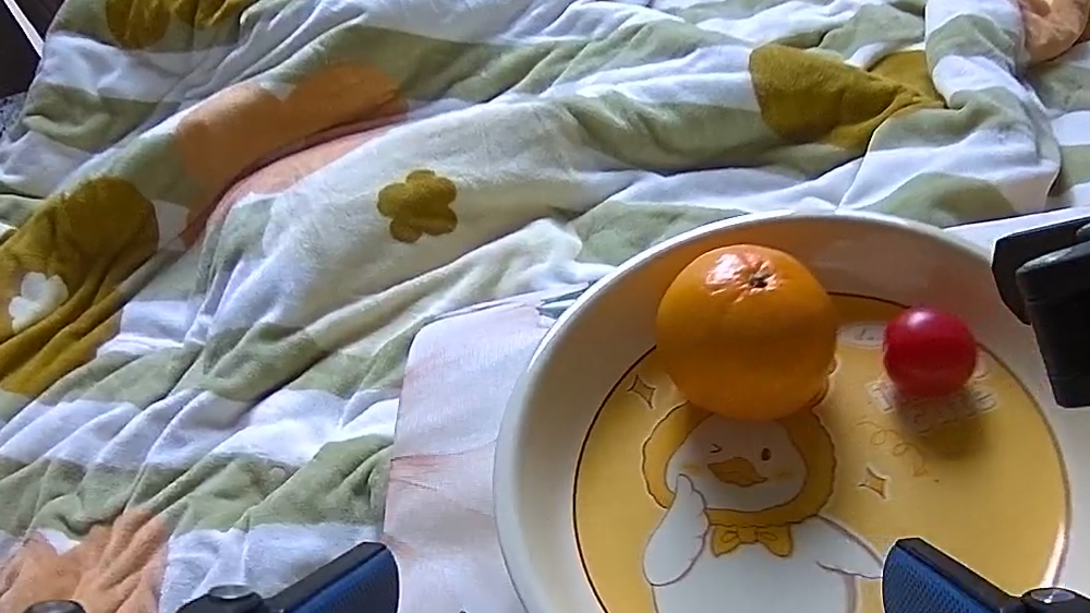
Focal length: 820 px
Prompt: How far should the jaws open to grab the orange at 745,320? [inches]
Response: 2.2 inches.

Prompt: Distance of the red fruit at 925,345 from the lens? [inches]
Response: 9.8 inches.

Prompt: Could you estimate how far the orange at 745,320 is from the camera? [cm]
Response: 23.8 centimetres.

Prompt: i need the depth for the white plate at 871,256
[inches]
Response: 11.2 inches.

